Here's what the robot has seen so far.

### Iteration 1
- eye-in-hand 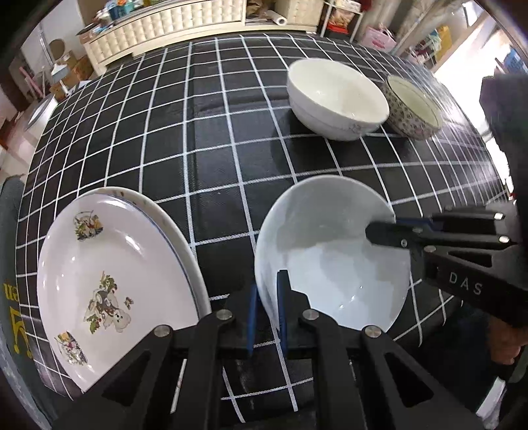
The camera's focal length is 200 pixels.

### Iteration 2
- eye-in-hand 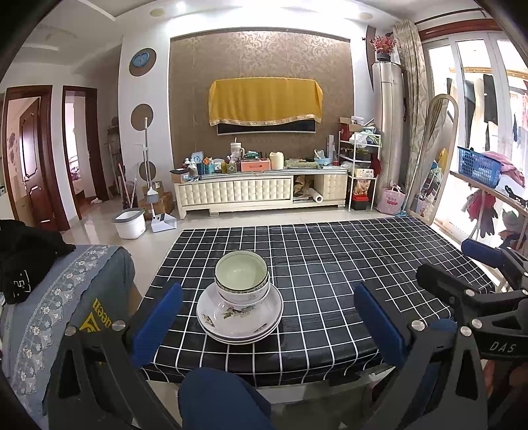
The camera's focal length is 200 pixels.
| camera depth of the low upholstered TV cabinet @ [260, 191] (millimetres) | 1926 |
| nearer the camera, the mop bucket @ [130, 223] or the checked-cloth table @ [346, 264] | checked-cloth table |
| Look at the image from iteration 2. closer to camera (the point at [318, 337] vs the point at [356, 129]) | point at [318, 337] |
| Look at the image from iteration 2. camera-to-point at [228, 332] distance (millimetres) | 355 |
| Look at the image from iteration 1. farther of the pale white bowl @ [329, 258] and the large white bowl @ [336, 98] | large white bowl |
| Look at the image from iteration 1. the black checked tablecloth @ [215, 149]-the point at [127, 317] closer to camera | point at [127, 317] |
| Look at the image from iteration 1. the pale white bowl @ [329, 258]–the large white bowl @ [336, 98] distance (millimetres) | 192 |
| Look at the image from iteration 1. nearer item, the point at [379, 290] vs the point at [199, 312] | point at [199, 312] |
